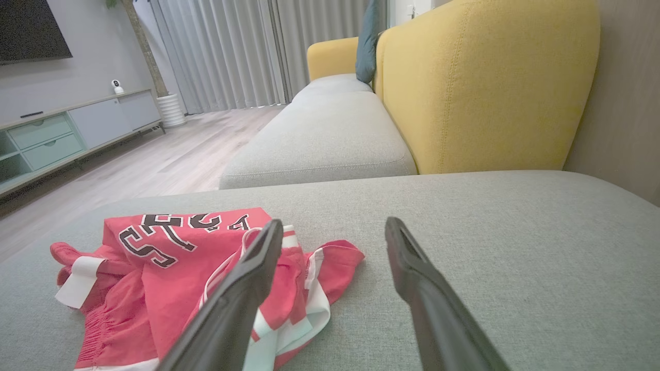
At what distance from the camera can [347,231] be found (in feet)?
1.107

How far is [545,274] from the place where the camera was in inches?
9.81

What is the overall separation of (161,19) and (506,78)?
14.361ft

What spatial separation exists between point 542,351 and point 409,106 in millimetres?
721

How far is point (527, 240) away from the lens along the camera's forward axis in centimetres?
29.0

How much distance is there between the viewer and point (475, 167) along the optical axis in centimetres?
57.0

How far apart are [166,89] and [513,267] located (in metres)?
4.125

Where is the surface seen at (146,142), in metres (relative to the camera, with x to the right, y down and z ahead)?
(-1.930, -0.669, 2.630)

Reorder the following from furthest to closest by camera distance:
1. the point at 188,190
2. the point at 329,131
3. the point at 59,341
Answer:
the point at 188,190 → the point at 329,131 → the point at 59,341

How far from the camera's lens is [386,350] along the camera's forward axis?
0.210 meters

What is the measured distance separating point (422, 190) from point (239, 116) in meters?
3.318

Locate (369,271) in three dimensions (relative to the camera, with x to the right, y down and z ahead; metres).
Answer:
(0.043, 0.071, 0.277)

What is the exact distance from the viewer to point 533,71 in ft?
1.509

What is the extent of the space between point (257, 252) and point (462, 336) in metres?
0.067

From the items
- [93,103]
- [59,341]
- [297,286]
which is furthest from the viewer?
[93,103]

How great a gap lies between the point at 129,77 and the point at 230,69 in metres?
1.221

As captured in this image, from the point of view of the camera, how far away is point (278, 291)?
177mm

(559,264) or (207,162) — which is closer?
(559,264)

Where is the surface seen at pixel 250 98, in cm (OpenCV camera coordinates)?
(-116.5, -159.4, 371.4)

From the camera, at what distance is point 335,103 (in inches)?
47.97

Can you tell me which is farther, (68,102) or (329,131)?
(68,102)

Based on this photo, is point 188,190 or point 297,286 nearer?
point 297,286

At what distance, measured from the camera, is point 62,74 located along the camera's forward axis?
2123mm
